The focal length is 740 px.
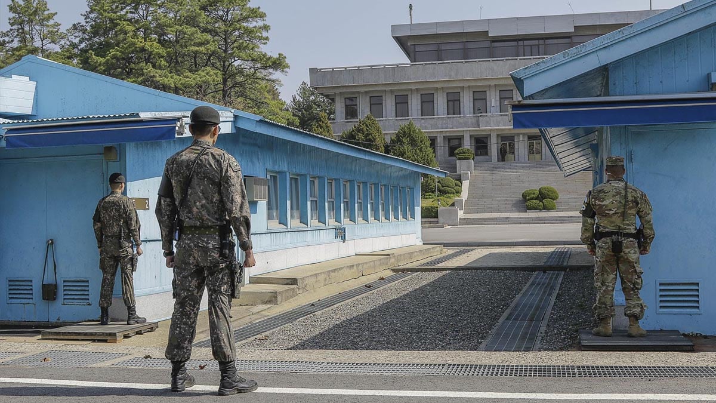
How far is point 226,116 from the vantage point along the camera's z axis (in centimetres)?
1138

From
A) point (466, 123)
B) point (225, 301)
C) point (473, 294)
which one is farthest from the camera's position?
point (466, 123)

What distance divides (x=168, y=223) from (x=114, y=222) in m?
3.94

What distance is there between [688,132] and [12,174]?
9251 millimetres

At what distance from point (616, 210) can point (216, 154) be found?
165 inches

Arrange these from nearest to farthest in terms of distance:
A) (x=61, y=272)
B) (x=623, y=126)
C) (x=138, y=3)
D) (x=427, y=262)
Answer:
(x=623, y=126)
(x=61, y=272)
(x=427, y=262)
(x=138, y=3)

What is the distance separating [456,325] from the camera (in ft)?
33.9

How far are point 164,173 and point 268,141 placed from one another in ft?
28.6

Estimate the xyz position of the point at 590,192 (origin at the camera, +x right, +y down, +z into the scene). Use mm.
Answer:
(2435, -94, 7691)

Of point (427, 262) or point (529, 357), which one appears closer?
point (529, 357)

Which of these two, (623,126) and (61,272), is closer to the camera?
(623,126)

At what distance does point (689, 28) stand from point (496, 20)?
61895 millimetres

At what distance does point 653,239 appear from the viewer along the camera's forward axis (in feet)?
26.4

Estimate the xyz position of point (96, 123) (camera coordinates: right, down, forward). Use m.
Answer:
(-3.31, -0.99, 9.30)

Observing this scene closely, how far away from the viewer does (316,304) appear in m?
12.6

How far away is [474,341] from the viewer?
9031 millimetres

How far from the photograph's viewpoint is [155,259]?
10.6 metres

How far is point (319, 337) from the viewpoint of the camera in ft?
31.0

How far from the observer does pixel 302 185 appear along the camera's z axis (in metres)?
16.5

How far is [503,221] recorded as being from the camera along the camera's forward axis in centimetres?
4238

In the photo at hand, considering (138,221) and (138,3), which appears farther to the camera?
(138,3)

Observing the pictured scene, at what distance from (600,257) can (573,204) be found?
134 feet

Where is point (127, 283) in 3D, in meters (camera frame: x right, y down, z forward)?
(-2.99, 1.07, 9.55)
